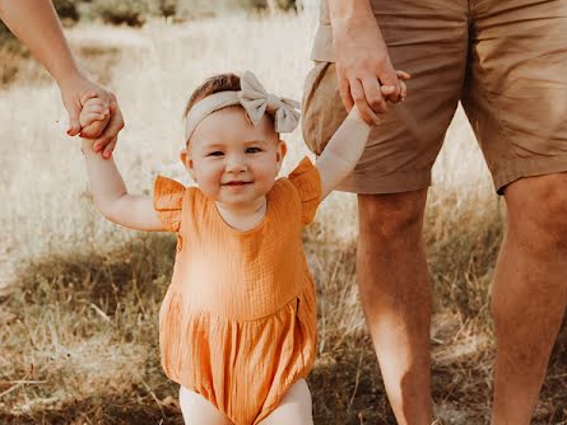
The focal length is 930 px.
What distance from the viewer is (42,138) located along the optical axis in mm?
7702

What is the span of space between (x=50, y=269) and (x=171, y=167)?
1.61 m

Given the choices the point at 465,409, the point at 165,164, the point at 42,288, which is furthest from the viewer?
the point at 165,164

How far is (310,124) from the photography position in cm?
234

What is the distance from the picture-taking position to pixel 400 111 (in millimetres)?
2331

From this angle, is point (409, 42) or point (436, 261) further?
point (436, 261)

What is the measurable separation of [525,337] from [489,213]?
6.98ft

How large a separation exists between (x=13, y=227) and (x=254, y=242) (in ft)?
12.4

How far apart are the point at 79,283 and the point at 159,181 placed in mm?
2369

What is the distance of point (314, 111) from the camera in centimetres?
233

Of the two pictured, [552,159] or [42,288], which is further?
[42,288]

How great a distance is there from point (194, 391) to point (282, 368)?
0.19m

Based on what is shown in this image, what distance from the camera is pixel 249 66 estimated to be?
7.87 meters

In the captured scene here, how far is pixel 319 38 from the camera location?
2331 mm

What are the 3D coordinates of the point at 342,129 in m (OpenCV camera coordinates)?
(0.13, -0.18, 2.03)

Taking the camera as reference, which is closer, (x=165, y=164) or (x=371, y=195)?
(x=371, y=195)

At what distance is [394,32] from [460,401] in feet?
4.83

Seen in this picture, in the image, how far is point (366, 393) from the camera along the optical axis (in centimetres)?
311

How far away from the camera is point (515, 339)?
2.39 metres

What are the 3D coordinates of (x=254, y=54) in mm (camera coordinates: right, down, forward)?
(-257, -1393, 8149)

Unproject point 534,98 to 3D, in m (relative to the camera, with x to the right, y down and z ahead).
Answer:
(0.61, -0.28, 2.25)

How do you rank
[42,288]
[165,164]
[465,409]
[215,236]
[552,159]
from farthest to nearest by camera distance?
1. [165,164]
2. [42,288]
3. [465,409]
4. [552,159]
5. [215,236]

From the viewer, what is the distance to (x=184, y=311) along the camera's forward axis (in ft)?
6.25
